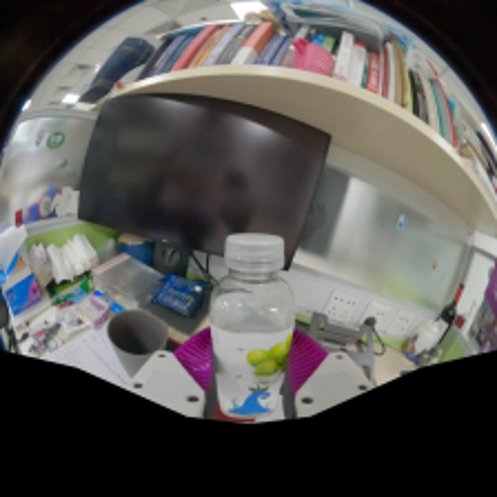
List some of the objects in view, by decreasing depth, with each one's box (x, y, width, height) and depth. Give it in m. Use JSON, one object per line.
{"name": "white power socket", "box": [324, 291, 35, 33], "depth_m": 0.442}
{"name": "white power socket", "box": [362, 302, 33, 29], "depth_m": 0.415}
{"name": "white power socket", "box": [388, 308, 29, 29], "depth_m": 0.400}
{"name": "black computer monitor", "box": [80, 95, 251, 173], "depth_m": 0.349}
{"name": "dark gray cup", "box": [106, 311, 63, 66], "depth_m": 0.237}

